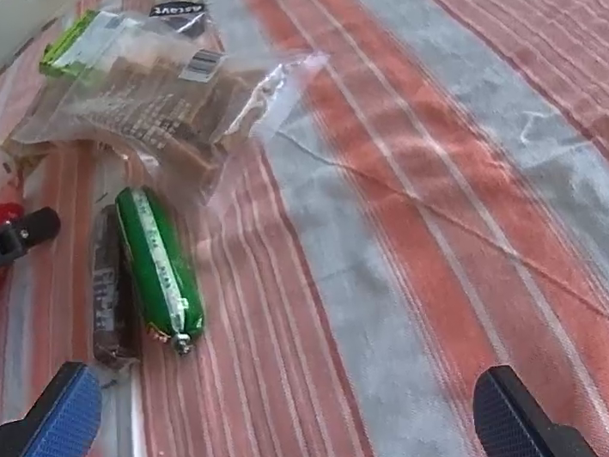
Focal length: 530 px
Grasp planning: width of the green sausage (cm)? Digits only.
2.4
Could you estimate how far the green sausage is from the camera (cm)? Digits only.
20.4
